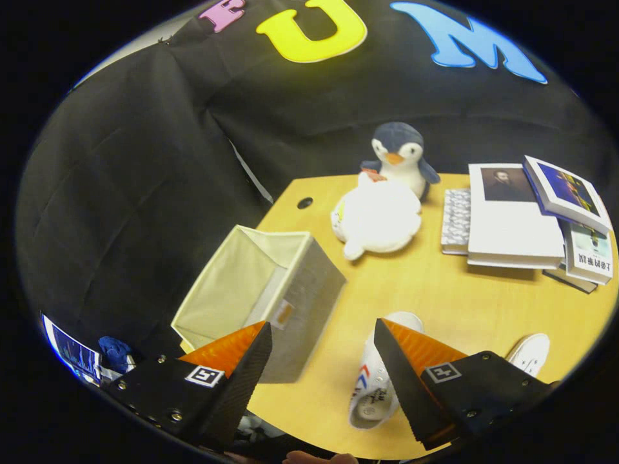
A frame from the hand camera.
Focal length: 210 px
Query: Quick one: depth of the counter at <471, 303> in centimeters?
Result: About 25.9 cm from the camera.
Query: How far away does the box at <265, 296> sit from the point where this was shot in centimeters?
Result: Looks like 44.5 cm.
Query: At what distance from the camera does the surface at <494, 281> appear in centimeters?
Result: 25.8 cm or so.
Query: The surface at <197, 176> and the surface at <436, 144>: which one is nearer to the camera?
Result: The surface at <436, 144> is closer to the camera.
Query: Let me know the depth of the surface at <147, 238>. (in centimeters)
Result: Roughly 71.5 cm from the viewpoint.
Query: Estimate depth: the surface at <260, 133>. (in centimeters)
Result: Somewhere near 77.7 cm.
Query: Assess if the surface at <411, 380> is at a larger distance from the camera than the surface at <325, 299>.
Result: Nope
